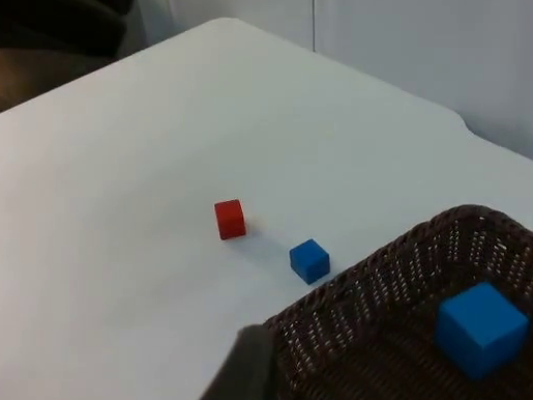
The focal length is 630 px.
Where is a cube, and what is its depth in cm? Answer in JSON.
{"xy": [481, 327], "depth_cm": 50.5}
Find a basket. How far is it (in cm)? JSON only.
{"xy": [367, 279], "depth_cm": 55.5}
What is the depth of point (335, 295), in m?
0.54
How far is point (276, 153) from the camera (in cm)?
80.9
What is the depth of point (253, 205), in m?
0.73
